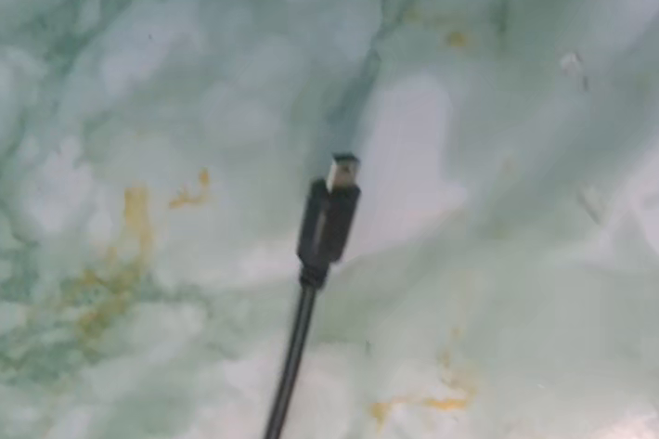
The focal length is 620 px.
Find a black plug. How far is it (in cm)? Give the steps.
Location: (332, 198)
Edge pixels: (308, 287), (345, 154)
Size in the image = √((345 - 308)² + (287 - 154)²) = 138 px
Physical size ≈ 3.1 cm
Distance = focal length × physical size / size in the image = 620 × 3.1 / 138 = 13.9 cm
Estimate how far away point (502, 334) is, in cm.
15.1
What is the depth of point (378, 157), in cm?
14.7
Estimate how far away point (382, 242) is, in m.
0.15
